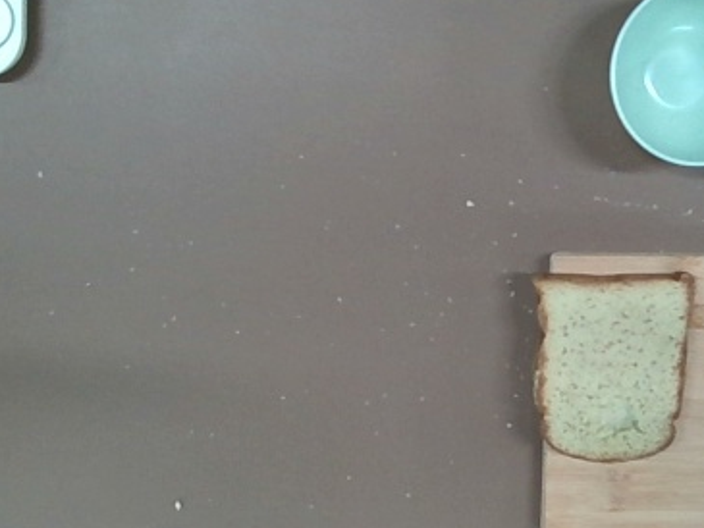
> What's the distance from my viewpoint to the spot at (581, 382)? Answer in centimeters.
52.3 cm.
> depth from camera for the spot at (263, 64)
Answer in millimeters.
552 mm.
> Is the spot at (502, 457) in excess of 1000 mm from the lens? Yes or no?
No.
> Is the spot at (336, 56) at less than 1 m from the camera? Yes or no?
Yes.
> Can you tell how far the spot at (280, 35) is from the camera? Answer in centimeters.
54.6 cm.
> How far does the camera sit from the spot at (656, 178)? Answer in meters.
0.520 m.
